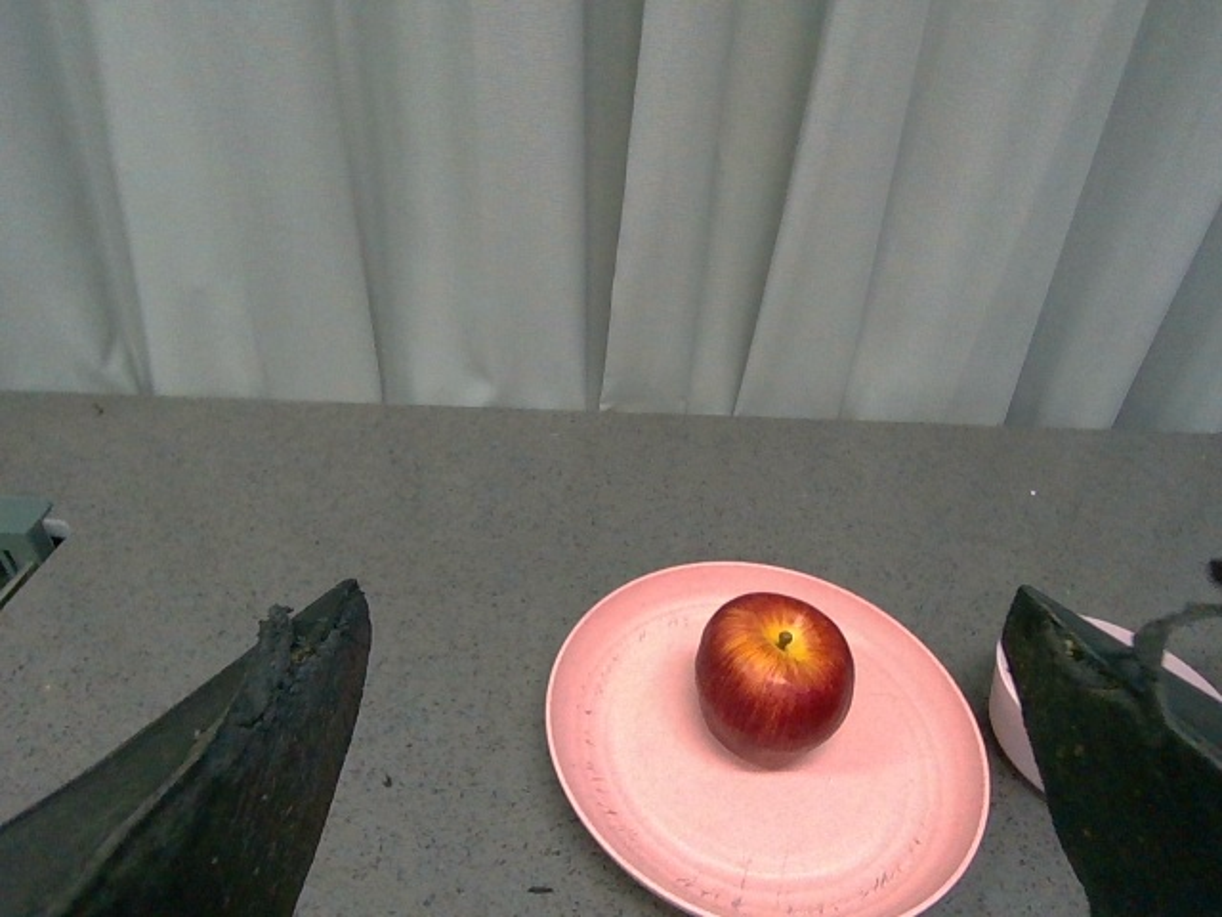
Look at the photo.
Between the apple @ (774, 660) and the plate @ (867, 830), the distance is 9.6 cm.
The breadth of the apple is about 7.7 cm.
